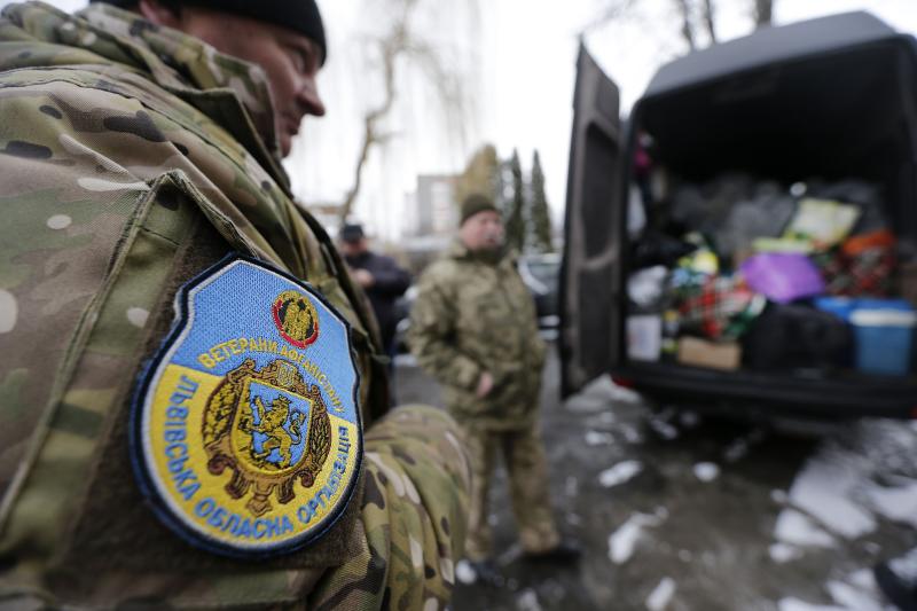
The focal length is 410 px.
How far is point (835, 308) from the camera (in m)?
2.621
